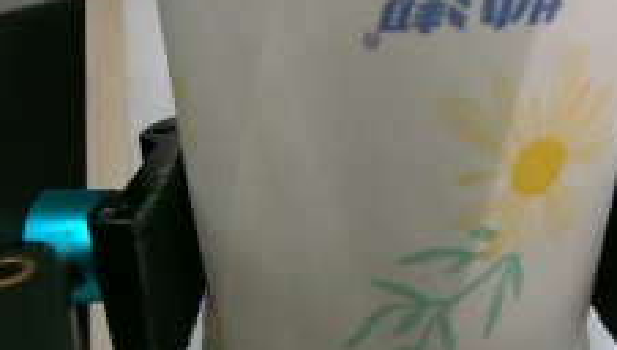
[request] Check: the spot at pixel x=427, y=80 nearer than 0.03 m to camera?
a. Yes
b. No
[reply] b
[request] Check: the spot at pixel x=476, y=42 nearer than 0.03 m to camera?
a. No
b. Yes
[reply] a
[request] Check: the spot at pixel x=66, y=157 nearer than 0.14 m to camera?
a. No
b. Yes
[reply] a
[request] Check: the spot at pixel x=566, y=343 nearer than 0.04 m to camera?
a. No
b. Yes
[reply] a
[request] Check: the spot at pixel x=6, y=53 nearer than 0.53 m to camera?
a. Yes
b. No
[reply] a
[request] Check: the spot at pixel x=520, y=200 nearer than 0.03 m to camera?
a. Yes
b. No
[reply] b
